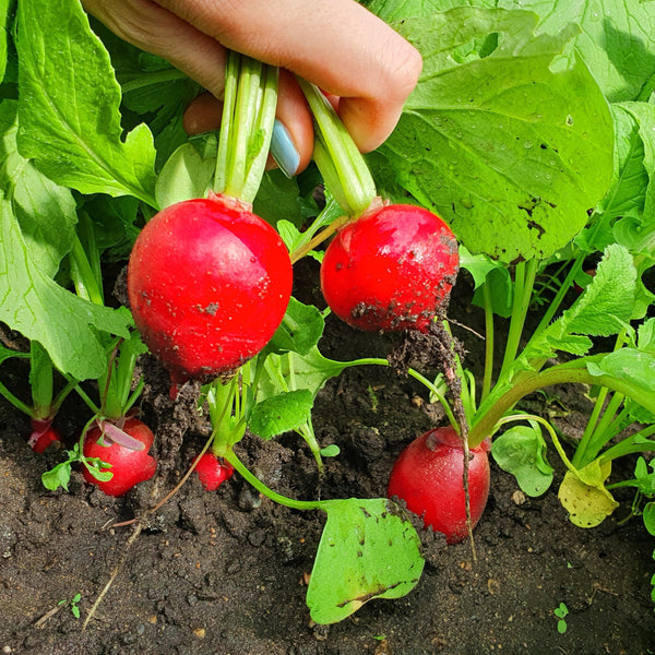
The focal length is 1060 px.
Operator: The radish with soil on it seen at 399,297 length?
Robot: I make the radish with soil on it seen at 399,297 about 5.0 inches.
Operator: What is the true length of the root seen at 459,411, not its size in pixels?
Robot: Around 2.6 inches long.
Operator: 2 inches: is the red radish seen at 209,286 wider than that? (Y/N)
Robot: N
